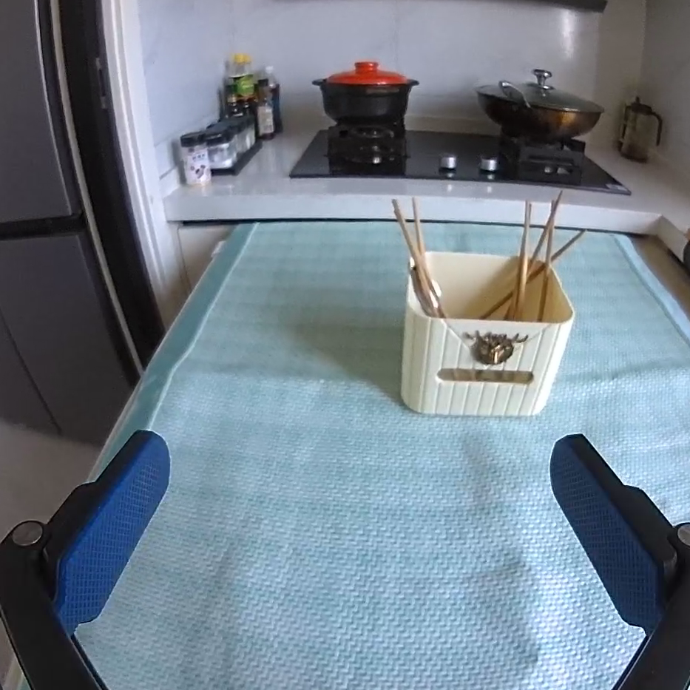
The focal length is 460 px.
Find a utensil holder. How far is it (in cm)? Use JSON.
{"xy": [461, 362], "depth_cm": 42.6}
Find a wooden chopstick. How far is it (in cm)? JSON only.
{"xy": [510, 299], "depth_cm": 49.3}
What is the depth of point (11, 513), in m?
1.038
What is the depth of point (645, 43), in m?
1.042
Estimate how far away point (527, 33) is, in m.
1.110
